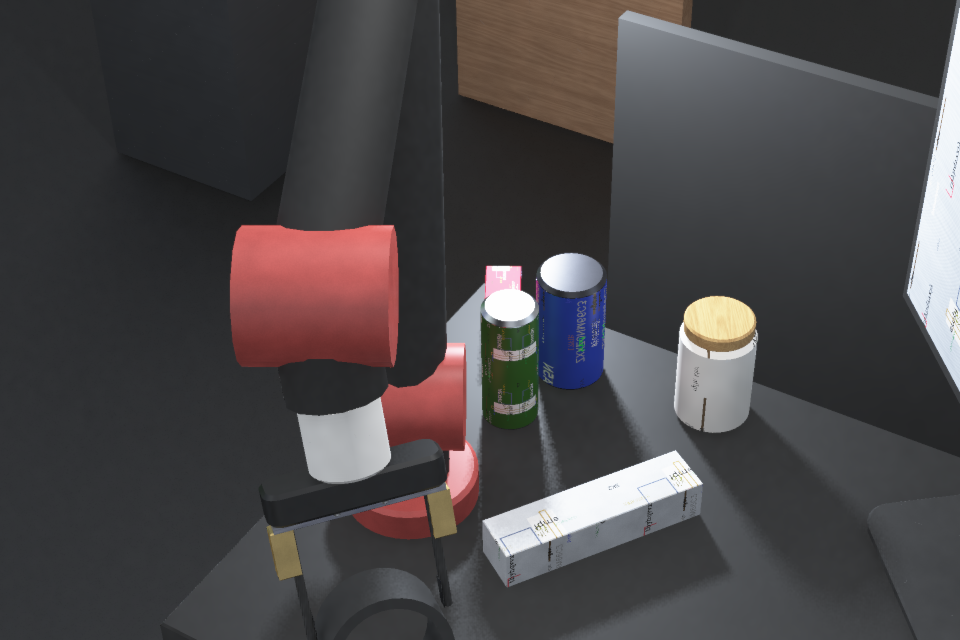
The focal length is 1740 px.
Prompt: what depth is the surface at (779,385) at
Use m.
Response: 2.11 m

Prompt: closer one? the surface at (84,374) / the can @ (510,359)
Response: the can @ (510,359)

Prompt: For this image, determine the depth of the surface at (255,577). Use m.
Response: 1.51 m

Prompt: Depth estimate for the box @ (591,518), please. Use m.
Response: 1.50 m

Prompt: Tell me the distance between the can @ (510,359) and the surface at (255,577). Use m.
Response: 0.30 m

Prompt: How much distance lies between the jar @ (715,364) and the box @ (591,518), point to point? Use m.
Response: 0.19 m

Prompt: how far away is the jar @ (715,364) from the camera in this shot
Use m.
Response: 1.57 m

Prompt: Please estimate how far the surface at (377,557) lies from the surface at (779,385). Use m.
Response: 0.75 m

